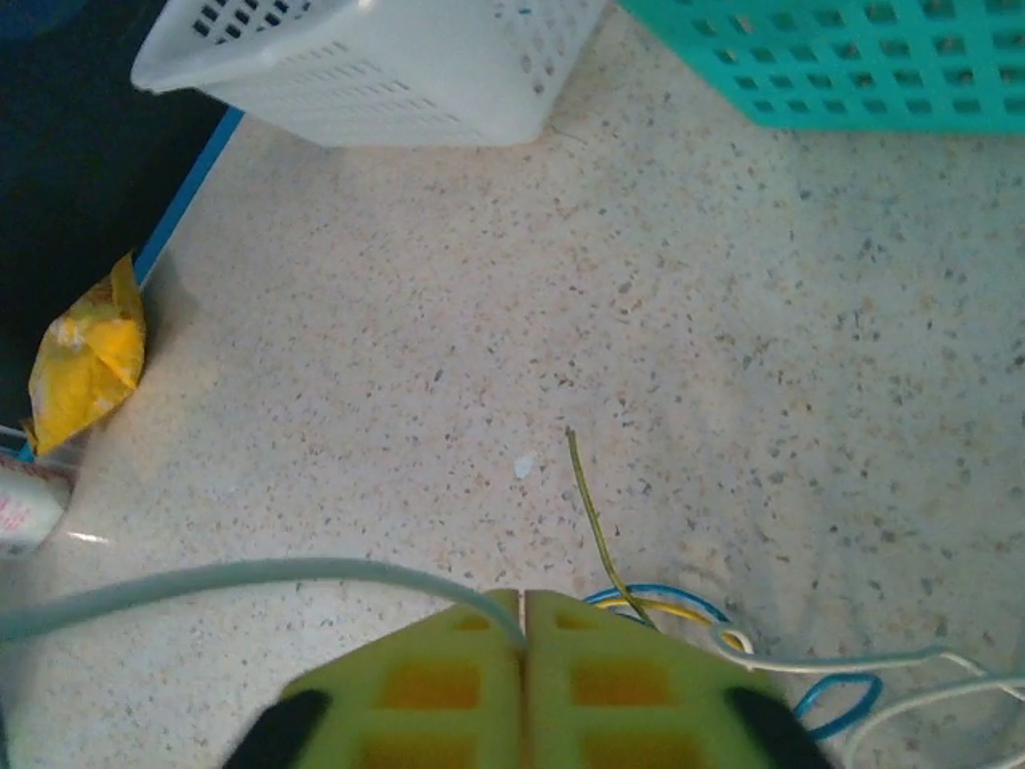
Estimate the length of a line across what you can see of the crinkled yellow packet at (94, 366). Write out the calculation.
True span ≈ 7.1 cm
Edge pixels: (53, 322), (124, 399)
Span in pixels = √((124 − 53)² + (399 − 322)²) = 105 px
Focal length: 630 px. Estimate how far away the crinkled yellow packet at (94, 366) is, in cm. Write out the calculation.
Distance from the camera = focal length × true span / span in pixels = 630 × 7.1 / 105 = 42.6 cm
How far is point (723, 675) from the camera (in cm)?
6.6
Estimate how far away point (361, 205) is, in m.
0.35
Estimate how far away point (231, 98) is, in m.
0.33
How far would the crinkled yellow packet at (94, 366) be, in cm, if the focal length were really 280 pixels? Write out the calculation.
Distance from the camera = focal length × true span / span in pixels = 280 × 7.1 / 105 = 18.9 cm
